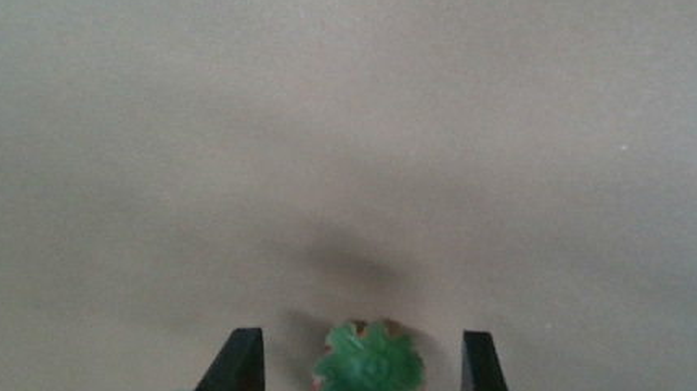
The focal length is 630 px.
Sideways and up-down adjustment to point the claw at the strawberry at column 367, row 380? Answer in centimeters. 0.1 to the right and 0.3 down
